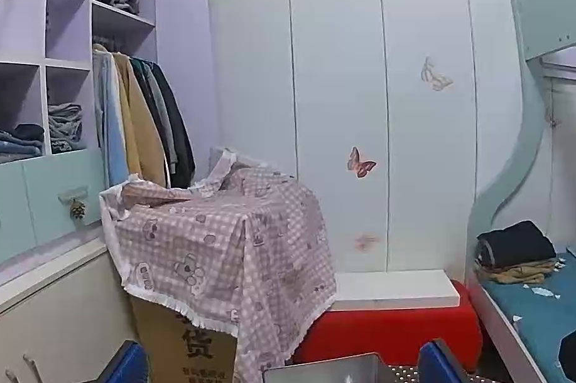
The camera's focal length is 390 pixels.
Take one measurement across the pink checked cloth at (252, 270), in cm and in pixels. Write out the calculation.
Physical size ≈ 71.0 cm
Endpoints: (163, 189), (311, 325)
Size in the image = √((311 − 163)² + (325 − 189)²) = 201 px
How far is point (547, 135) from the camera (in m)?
1.422
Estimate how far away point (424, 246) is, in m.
1.683
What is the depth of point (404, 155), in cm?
158.7
